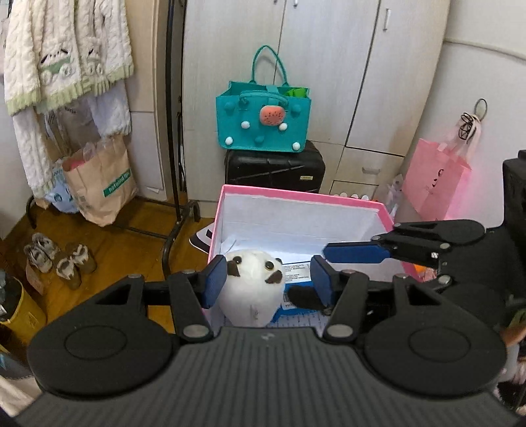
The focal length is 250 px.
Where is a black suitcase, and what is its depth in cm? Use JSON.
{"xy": [274, 169], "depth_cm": 83.3}
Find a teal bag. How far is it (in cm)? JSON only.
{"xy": [263, 123], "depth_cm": 73.3}
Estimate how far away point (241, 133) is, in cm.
78.2
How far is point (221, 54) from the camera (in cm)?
76.5
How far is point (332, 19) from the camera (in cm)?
68.2
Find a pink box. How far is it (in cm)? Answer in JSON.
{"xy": [301, 195], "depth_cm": 28.4}
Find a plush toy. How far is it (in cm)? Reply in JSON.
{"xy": [251, 289], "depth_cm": 21.5}
